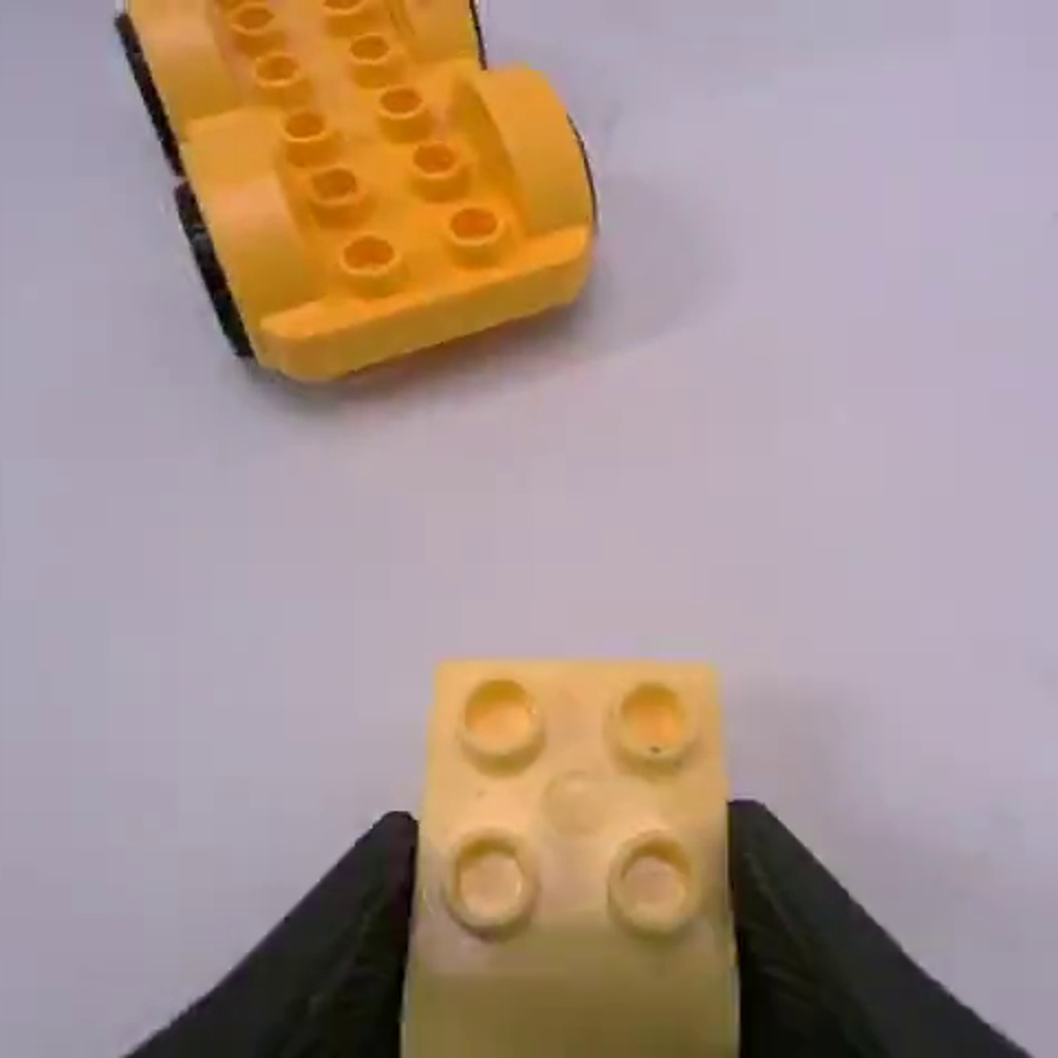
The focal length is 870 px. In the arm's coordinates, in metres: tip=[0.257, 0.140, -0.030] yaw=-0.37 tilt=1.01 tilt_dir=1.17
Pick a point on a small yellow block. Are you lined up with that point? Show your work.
Small yellow block: at (571, 803)
Where the gripper would land if it went straight down: (575, 856)
Error right in the picture ≈ -0.001 m
Error up in the picture ≈ 0.003 m
Picture right, in the arm's axes = (cos(yaw), sin(yaw)) = (cos(-0.37), sin(-0.37)) = (0.932, -0.362)
Picture up, in the arm's axes = (-sin(yaw), cos(yaw)) = (0.362, 0.932)
Move = error right * picture right + error up * picture up = -0.001 * (0.932, -0.362) + 0.003 * (0.362, 0.932) = (0.000, 0.003) m
Goal = tip + move = (0.257, 0.140) + (0.000, 0.003) = (0.257, 0.143) m
Length of the move = sqrt(0.000^2 + 0.003^2) = 0.003 m
Lined up (within 0.02 m)? 0.003 < 0.02, so yes
